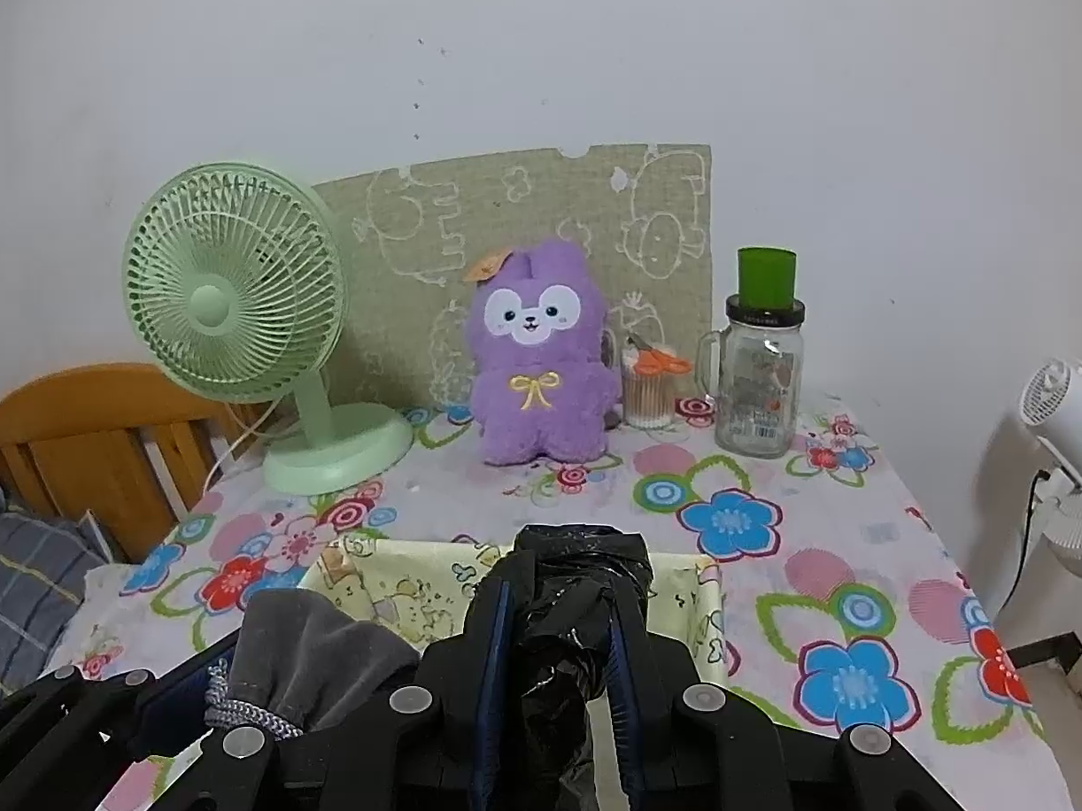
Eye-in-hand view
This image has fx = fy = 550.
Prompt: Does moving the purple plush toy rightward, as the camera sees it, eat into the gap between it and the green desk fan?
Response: No.

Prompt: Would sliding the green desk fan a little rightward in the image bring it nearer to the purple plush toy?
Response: Yes.

